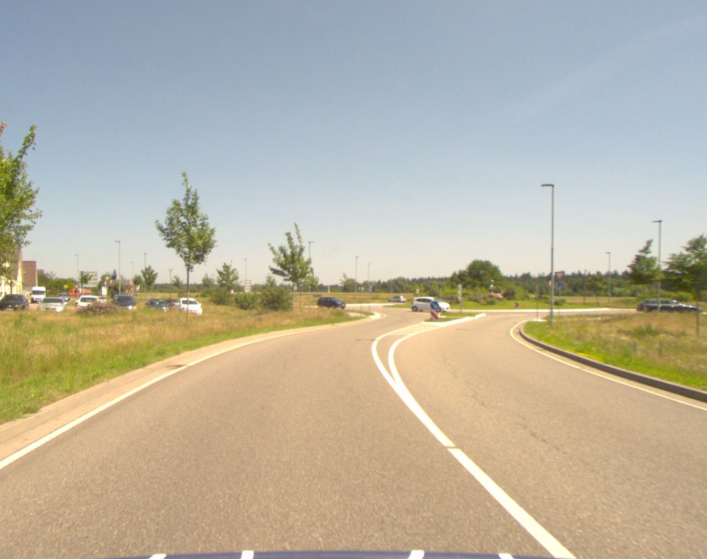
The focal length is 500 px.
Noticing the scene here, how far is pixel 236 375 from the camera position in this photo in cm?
1033

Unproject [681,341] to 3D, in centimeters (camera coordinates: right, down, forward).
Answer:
(1288, 261, 2388)

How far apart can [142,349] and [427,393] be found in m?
9.11

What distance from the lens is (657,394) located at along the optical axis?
1088cm

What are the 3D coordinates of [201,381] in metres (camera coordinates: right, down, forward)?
(-3.12, 2.03, 9.59)

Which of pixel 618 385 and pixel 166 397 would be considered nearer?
pixel 166 397

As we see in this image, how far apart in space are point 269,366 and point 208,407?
474 centimetres

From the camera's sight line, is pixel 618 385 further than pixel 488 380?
Yes

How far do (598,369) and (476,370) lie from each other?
10.5 feet

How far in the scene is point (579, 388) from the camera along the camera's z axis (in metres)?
11.1

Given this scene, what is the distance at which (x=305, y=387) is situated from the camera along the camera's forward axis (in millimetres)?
9311

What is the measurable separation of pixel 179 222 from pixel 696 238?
23.4 m

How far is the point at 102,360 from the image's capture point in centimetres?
1160

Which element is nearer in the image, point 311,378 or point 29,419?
point 29,419

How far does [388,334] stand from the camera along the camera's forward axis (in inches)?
990

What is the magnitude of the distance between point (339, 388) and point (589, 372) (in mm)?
7768

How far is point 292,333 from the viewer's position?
2504 cm

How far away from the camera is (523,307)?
58.6 meters

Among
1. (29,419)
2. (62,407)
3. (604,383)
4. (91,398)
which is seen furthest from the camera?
(604,383)

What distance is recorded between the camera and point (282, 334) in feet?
77.5

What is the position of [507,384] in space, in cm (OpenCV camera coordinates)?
(297, 216, 1113)

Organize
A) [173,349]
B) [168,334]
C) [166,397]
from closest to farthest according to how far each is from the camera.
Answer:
[166,397] < [173,349] < [168,334]

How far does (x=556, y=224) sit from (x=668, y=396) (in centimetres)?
2182
